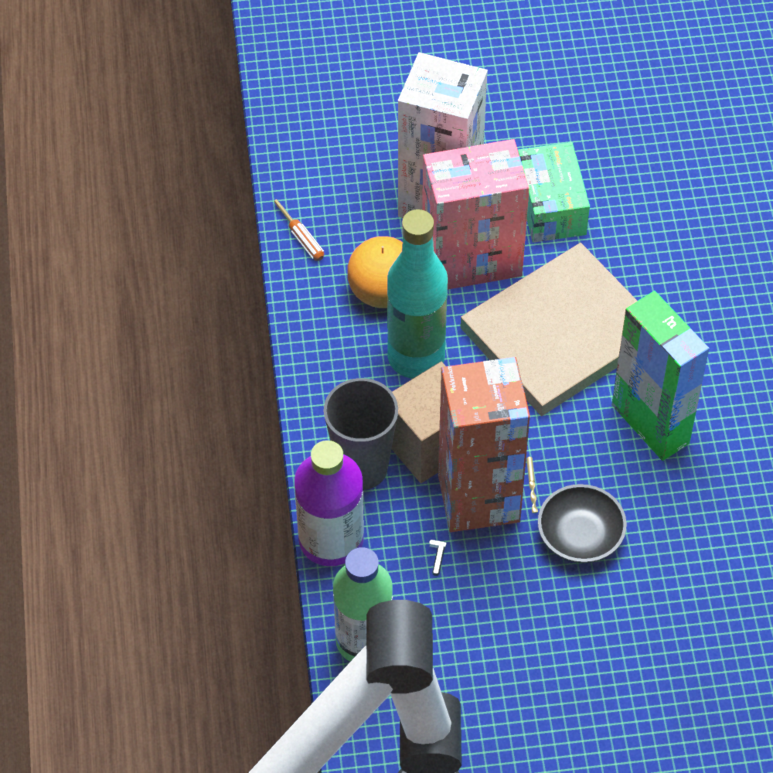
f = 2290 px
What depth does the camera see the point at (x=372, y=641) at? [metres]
Roughly 1.83 metres.

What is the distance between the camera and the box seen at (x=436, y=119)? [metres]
Roughly 2.33 metres.

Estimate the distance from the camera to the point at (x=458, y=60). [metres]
Roughly 2.61 metres.

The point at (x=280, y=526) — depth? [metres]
Roughly 3.14 metres.

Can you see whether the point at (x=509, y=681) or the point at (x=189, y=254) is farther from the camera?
The point at (x=189, y=254).

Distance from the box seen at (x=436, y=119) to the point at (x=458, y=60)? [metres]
Roughly 0.30 metres.

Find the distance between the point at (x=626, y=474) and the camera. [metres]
Roughly 2.32 metres.

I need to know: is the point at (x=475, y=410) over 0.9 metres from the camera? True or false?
True.

